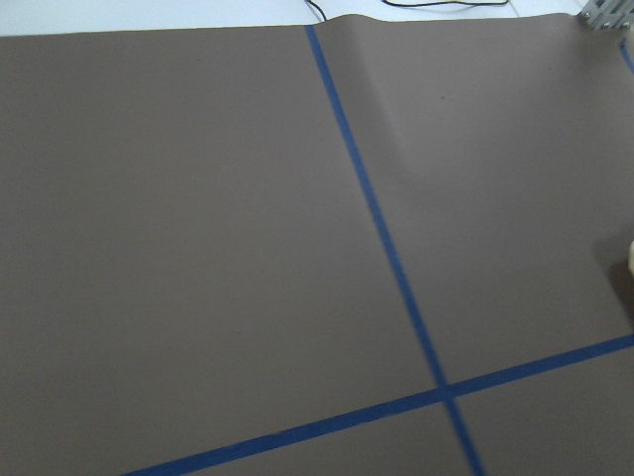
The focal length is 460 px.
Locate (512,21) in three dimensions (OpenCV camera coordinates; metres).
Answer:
(0.229, -0.257, 0.539)

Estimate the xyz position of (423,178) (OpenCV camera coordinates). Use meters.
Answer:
(0.099, -0.058, 0.432)

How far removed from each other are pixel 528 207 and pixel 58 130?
43.6 cm

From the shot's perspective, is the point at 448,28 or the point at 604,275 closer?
the point at 604,275

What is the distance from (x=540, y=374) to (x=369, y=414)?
0.464 ft

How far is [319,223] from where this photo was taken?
1.317 ft

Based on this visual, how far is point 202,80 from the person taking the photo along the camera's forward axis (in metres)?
0.455

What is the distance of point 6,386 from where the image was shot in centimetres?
32.5

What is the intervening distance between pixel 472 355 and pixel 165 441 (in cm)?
23.7

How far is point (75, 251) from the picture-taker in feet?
1.215

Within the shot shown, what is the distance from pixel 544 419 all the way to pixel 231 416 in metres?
0.234

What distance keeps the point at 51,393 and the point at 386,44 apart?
45.2 cm

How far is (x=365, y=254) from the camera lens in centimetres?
39.3

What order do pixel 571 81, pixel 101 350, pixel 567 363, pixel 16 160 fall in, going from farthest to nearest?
pixel 571 81 → pixel 16 160 → pixel 567 363 → pixel 101 350

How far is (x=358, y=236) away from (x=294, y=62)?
0.205 metres

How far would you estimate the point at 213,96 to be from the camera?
448mm

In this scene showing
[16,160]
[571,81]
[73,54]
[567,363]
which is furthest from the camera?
[571,81]

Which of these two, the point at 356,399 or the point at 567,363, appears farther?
the point at 567,363

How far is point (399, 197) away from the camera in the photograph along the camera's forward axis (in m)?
0.420

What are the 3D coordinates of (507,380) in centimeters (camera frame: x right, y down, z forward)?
(14.8, 10.8, 35.8)

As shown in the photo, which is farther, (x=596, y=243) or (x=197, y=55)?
(x=197, y=55)

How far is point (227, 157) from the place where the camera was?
16.58 inches

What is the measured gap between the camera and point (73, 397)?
1.069ft
